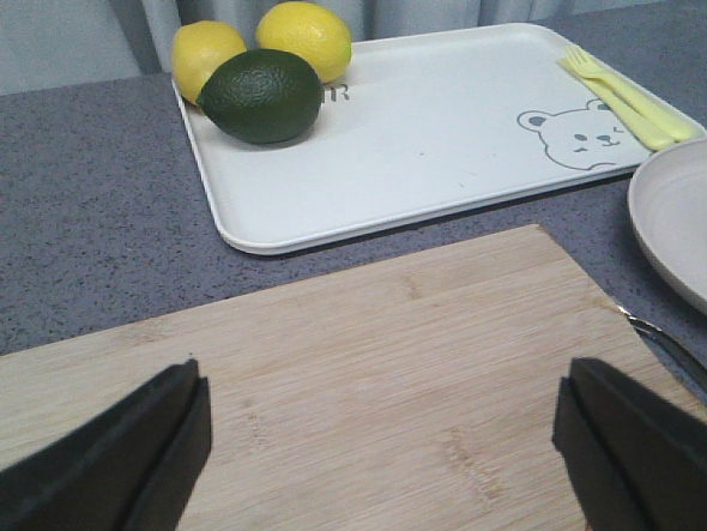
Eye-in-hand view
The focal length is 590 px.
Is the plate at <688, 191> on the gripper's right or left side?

right

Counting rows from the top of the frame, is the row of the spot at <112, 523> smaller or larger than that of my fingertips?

larger

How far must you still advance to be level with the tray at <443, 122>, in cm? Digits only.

38.7

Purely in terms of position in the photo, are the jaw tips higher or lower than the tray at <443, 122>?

lower

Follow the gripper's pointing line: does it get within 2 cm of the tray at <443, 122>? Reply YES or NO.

NO

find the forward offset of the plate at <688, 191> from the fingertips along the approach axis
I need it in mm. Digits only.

306

